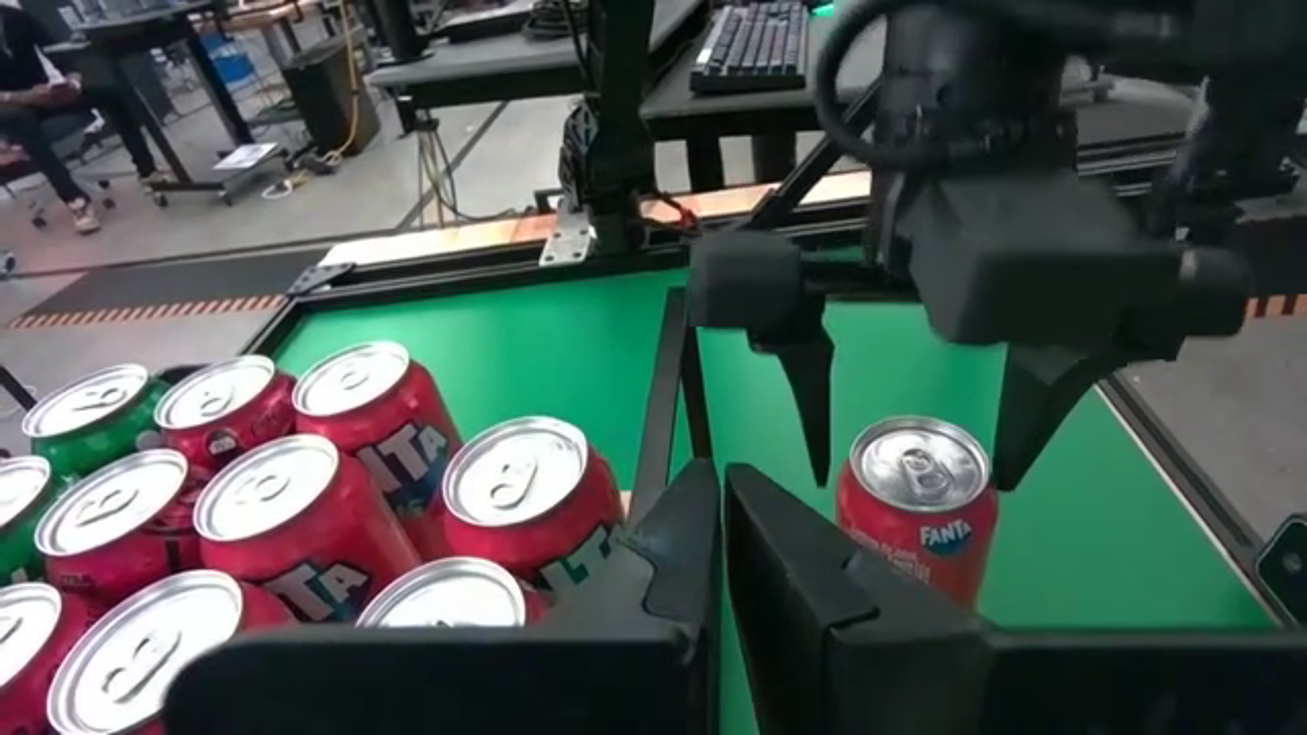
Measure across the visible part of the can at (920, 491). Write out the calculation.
Actual span: about 6.4 cm
Edges: (850, 449), (993, 535)
Span in pixels = sqrt((993 - 850)^2 + (535 - 449)^2) = 167 px
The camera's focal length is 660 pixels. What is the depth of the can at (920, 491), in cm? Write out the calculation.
Depth = focal length * actual span / span in pixels = 660 * 6.4 / 167 = 25.3 cm
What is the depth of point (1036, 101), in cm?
19.9
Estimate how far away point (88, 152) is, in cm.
400.3
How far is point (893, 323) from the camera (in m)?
0.551
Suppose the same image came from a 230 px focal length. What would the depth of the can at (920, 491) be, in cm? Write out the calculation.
Depth = focal length * actual span / span in pixels = 230 * 6.4 / 167 = 8.8 cm
